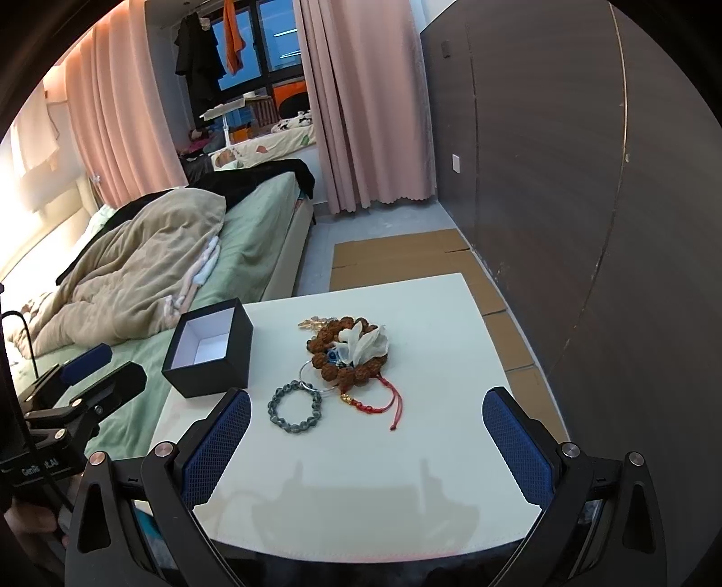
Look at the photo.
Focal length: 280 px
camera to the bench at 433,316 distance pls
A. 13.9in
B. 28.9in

A. 13.9in

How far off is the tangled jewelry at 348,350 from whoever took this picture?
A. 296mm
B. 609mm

A. 296mm

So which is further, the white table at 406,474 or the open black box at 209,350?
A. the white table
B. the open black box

B. the open black box

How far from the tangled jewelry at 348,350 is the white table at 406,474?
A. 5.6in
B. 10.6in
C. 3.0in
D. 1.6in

A. 5.6in

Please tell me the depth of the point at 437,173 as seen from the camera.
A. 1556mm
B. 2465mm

A. 1556mm

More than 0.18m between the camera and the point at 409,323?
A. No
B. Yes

B. Yes

